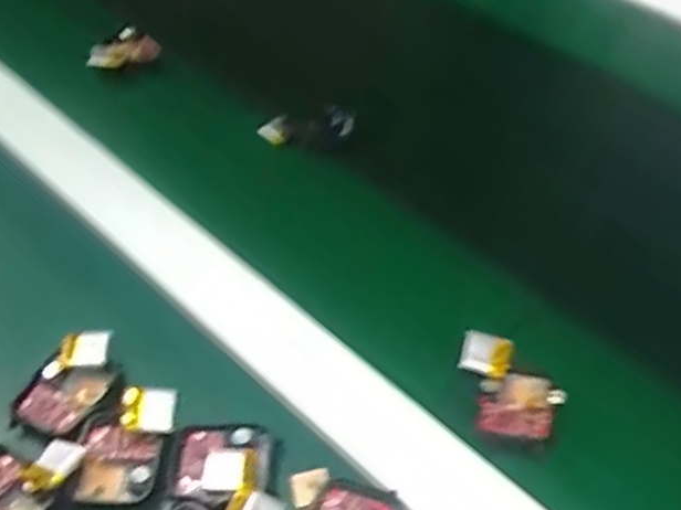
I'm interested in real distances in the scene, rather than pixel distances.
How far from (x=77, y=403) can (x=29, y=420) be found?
22 mm

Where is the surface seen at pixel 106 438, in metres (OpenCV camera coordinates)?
(-0.103, 0.081, 0.347)

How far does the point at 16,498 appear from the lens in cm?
33.3

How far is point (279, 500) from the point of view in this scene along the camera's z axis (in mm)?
325

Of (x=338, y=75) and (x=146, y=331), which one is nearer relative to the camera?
(x=146, y=331)

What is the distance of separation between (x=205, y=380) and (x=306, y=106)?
244mm

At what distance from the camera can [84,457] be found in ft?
1.101

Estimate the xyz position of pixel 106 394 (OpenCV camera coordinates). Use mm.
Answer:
(-106, 64, 359)

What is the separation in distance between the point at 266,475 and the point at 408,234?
19.58 inches

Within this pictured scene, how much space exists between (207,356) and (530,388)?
357 mm

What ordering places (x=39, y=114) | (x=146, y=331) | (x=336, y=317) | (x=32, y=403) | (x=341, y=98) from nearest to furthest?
(x=32, y=403)
(x=39, y=114)
(x=146, y=331)
(x=341, y=98)
(x=336, y=317)

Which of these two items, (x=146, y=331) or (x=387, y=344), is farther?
(x=387, y=344)

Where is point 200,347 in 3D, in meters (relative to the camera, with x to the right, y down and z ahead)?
(-0.116, 0.077, 0.654)

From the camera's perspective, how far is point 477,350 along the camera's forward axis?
0.368 m

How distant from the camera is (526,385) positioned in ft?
1.213

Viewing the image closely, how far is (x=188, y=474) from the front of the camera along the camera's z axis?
333 millimetres

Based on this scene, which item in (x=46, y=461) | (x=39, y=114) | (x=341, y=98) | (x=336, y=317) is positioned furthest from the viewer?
(x=336, y=317)

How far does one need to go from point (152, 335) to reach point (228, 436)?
0.888 ft

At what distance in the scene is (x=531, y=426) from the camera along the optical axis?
0.355 m

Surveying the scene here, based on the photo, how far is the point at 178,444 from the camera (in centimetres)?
34.4

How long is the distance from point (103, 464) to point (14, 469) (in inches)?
1.46

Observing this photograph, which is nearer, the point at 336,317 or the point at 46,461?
the point at 46,461

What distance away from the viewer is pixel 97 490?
335mm
